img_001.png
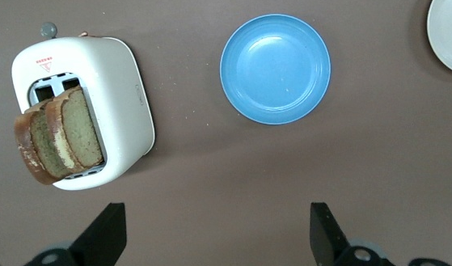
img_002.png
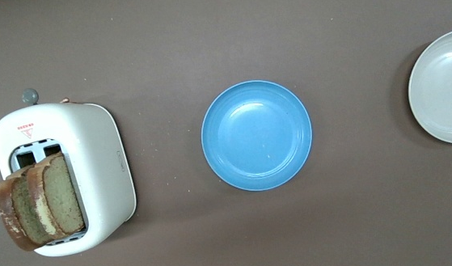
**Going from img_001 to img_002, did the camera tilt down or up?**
up

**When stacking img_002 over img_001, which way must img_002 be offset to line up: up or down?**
up

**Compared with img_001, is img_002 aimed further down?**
no

